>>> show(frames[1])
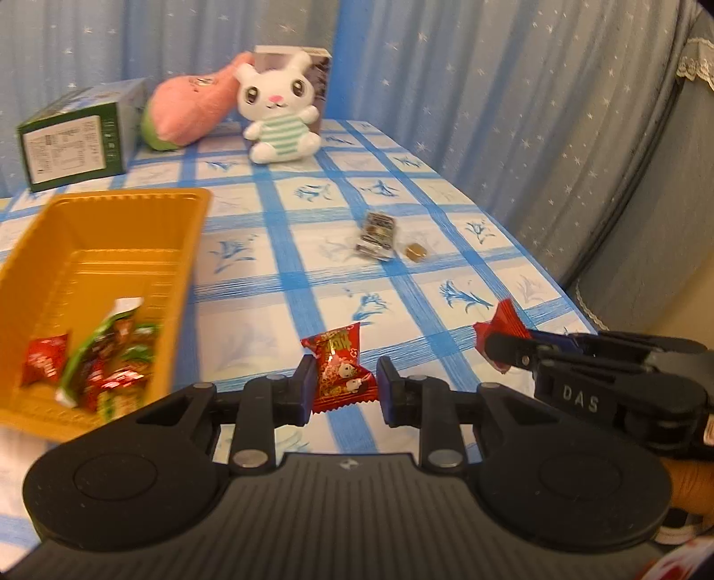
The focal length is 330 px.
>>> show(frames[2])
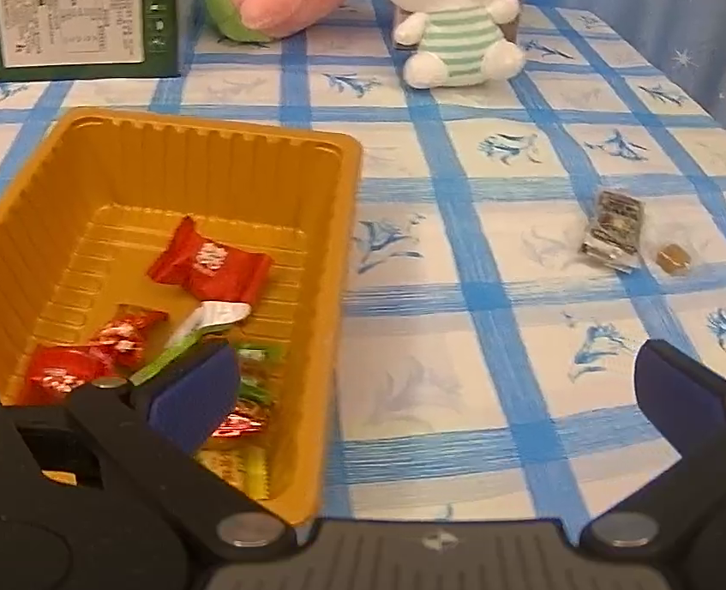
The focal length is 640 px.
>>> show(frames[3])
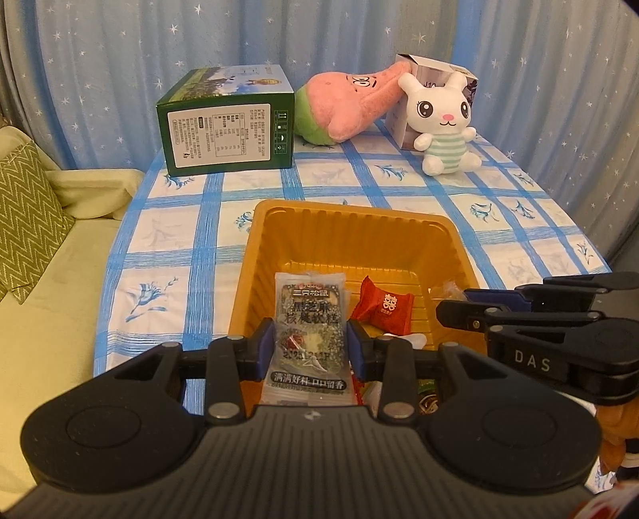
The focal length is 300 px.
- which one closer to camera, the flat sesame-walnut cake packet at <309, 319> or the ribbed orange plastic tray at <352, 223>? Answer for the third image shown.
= flat sesame-walnut cake packet
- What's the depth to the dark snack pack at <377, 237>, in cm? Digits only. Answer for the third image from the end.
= 38.6
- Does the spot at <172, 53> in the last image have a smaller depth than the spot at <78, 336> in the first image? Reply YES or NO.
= NO
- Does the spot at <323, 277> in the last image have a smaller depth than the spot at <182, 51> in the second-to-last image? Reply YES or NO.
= YES
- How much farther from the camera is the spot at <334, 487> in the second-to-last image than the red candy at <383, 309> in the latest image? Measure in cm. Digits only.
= 4.7
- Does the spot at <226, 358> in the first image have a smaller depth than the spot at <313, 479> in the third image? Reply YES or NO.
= NO
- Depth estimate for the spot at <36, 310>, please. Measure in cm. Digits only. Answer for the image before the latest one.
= 36.0
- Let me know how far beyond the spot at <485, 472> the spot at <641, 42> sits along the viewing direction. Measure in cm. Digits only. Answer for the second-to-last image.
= 50.5
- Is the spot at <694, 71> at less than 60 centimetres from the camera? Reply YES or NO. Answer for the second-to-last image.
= NO
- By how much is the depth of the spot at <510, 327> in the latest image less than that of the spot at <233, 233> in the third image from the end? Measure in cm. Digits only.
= 25.6
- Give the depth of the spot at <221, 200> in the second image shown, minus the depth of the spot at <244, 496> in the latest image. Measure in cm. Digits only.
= 39.9
